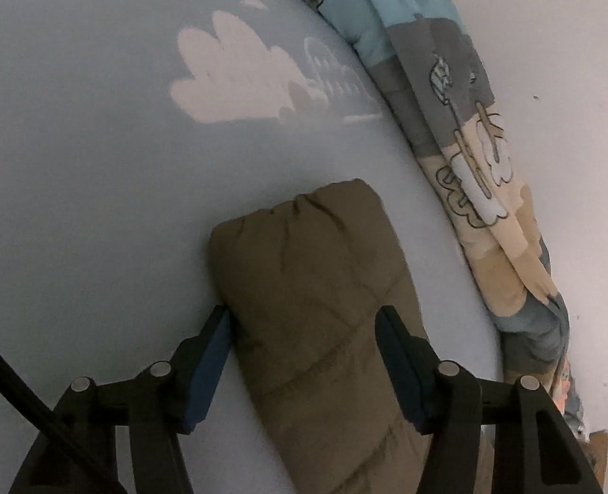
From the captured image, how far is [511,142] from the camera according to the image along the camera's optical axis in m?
0.604

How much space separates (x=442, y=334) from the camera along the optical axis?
27.0 centimetres

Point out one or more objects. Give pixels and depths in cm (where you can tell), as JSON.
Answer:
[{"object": "rolled patterned blanket", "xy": [449, 108], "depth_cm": 27.6}, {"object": "white wall", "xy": [592, 60]}]

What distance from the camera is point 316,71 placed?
9.39 inches

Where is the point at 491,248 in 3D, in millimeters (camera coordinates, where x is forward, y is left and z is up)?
(333, -248, -4)

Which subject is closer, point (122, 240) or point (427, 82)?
point (122, 240)

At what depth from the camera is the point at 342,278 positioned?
0.451ft

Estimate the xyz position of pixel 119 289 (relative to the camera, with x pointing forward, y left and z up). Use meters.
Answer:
(0.099, 0.072, -0.017)

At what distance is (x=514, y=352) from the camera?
412 millimetres

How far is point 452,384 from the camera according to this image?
0.067 metres

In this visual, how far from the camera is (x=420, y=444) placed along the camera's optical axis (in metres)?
0.147

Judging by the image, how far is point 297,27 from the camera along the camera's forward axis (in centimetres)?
24.5

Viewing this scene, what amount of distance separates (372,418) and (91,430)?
12.4cm

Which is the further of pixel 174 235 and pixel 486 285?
pixel 486 285

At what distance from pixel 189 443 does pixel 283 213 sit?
111 mm

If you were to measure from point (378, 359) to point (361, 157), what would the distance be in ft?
0.563

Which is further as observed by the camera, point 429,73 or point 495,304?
point 495,304

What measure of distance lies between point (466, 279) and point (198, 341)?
366mm
